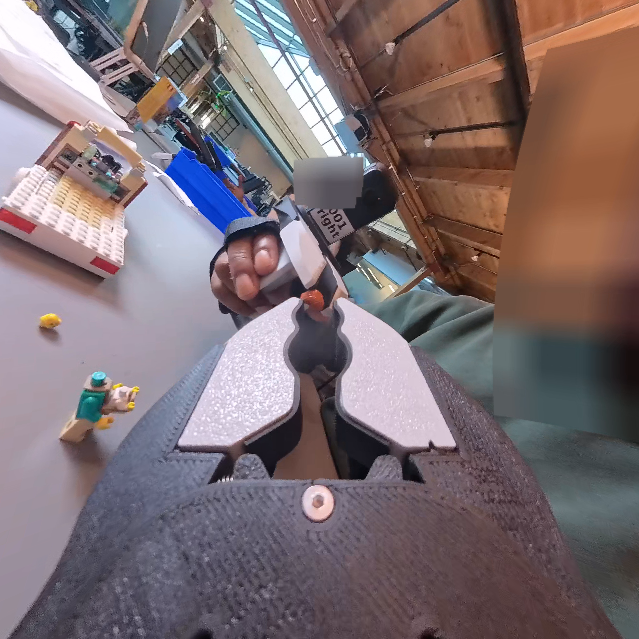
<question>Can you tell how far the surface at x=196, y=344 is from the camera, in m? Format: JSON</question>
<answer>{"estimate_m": 0.25}</answer>
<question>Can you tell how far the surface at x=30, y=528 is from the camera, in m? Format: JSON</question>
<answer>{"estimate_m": 0.09}</answer>
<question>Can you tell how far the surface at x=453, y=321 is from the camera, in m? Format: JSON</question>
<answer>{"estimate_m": 0.38}</answer>
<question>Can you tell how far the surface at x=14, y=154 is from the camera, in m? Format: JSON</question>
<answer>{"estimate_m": 0.23}</answer>
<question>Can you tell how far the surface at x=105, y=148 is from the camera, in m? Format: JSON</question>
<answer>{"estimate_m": 0.24}</answer>
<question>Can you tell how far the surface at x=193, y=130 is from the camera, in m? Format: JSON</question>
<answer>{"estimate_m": 0.84}</answer>
